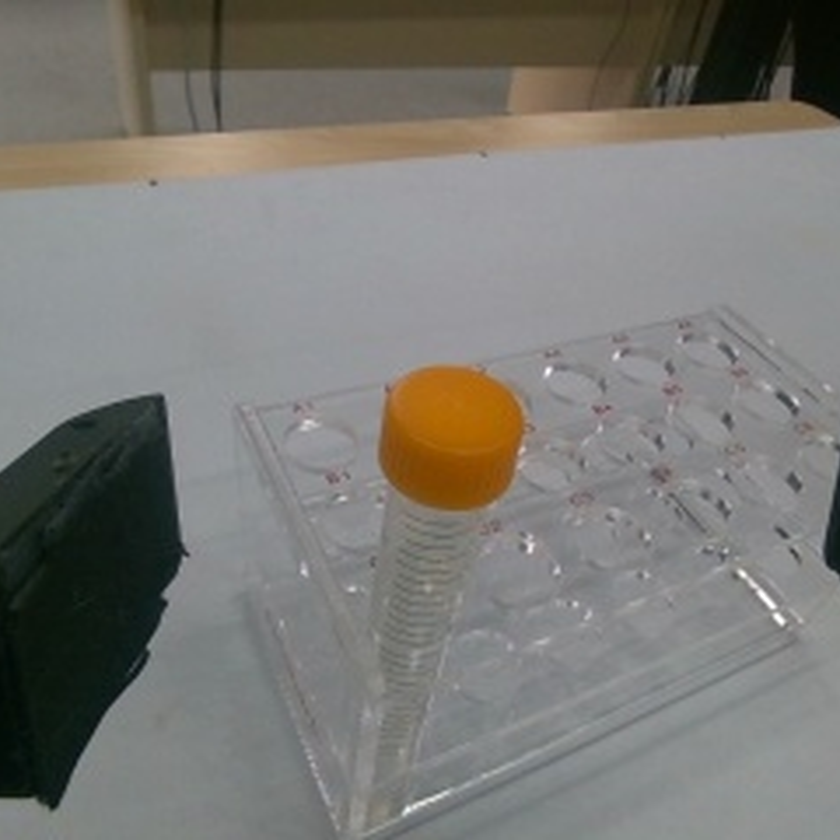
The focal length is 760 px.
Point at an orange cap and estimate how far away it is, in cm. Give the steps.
Pixel: (453, 411)
Opposite edges: (381, 420), (517, 454)
Size in the image = √((517 − 381)² + (454 − 420)²) = 140 px
Actual size ≈ 2.0 cm
Distance from the camera = focal length × actual size ÷ size in the image = 760 × 2.0 ÷ 140 = 10.9 cm
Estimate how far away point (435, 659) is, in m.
0.14
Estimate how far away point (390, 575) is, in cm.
12.9
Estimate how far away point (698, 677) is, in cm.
22.2
